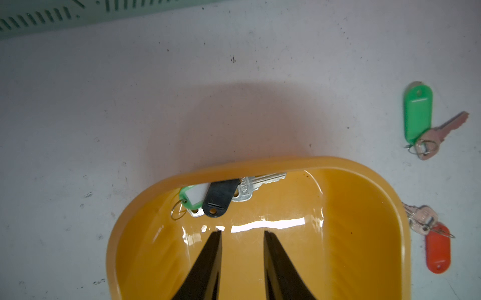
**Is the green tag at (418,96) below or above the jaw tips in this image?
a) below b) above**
b

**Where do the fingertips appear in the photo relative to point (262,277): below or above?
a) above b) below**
a

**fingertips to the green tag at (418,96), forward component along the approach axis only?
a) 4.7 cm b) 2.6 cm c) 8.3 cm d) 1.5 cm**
c

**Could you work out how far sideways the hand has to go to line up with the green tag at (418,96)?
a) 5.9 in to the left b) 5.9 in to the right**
b

